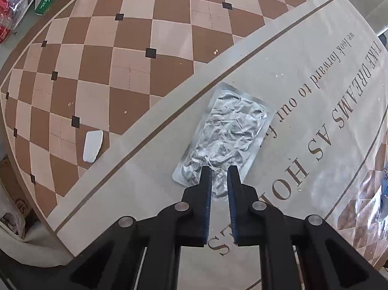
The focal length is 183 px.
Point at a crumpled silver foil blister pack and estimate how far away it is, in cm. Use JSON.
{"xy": [227, 134], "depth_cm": 21.5}
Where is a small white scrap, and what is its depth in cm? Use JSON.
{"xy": [92, 146], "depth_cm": 19.0}
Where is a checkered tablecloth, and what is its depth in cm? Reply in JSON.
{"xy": [163, 20], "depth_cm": 22.2}
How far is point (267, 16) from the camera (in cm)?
24.6
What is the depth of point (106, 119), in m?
0.197
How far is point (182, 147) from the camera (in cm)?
20.6
